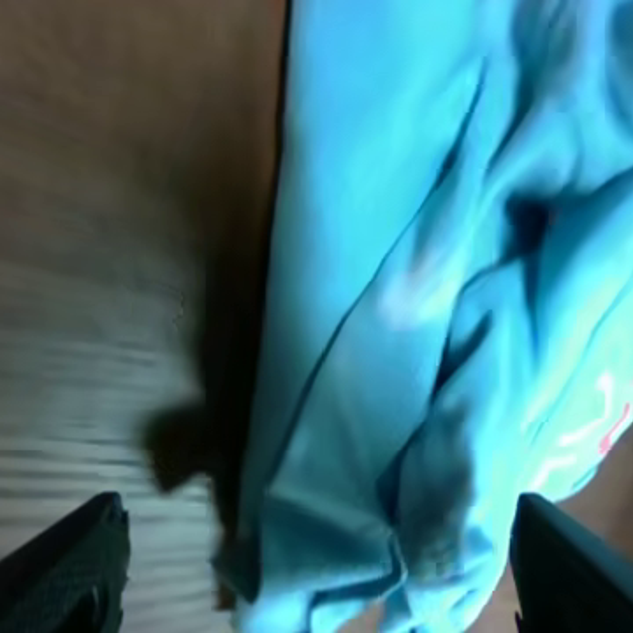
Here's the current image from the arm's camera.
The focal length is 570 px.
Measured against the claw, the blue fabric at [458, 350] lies right.
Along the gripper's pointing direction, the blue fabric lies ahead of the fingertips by 2.1 in.
